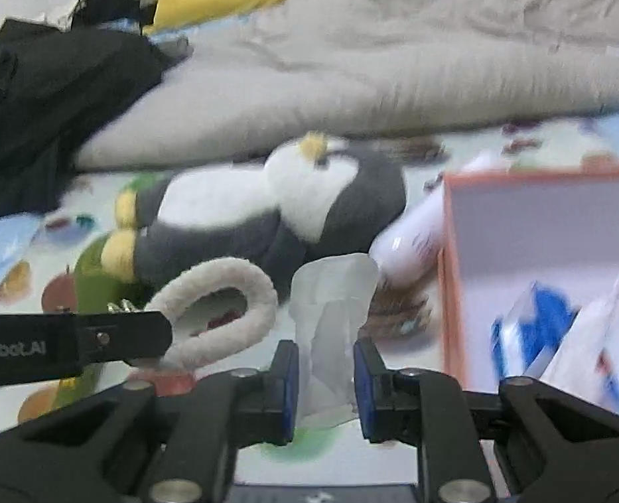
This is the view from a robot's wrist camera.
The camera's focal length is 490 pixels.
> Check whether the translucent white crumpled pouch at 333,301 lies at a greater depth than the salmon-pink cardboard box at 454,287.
Nope
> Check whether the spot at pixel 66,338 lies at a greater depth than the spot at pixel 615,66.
Nope
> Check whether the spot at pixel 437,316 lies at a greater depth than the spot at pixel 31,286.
Nope
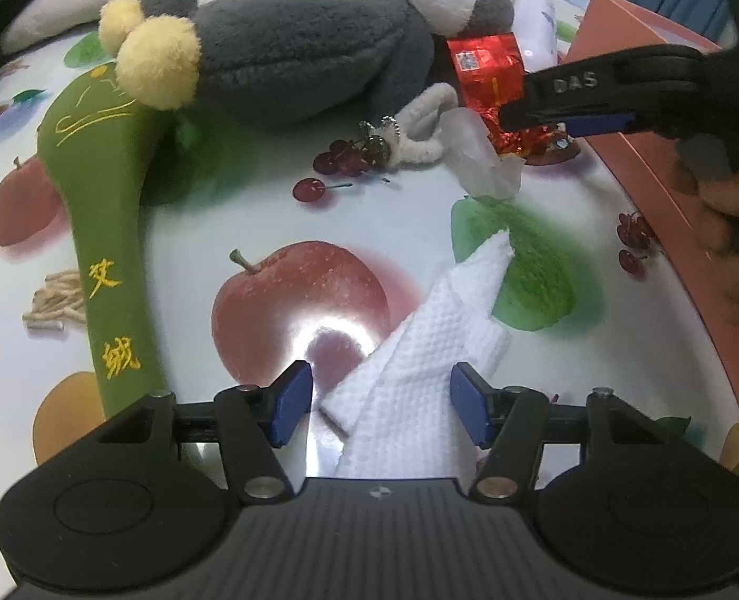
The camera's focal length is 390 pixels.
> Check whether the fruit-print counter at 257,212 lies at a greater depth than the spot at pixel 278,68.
Yep
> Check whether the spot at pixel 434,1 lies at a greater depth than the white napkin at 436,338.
Yep
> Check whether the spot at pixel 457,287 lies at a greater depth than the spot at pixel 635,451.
Yep
